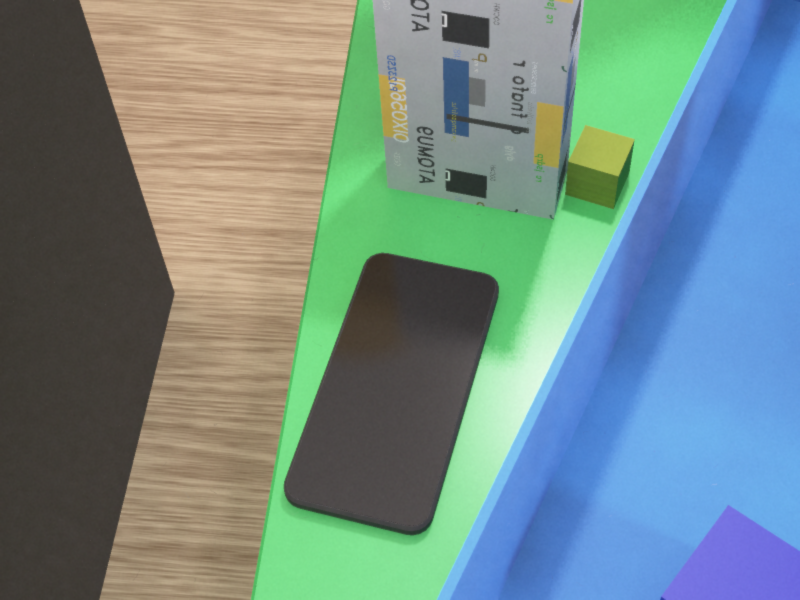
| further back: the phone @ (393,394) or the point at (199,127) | the point at (199,127) |
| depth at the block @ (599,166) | 0.725 meters |
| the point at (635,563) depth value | 0.620 meters |
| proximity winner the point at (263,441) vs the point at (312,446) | the point at (312,446) |
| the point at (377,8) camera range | 0.644 meters |
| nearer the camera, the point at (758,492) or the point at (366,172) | the point at (758,492) |
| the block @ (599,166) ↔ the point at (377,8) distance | 0.162 meters |
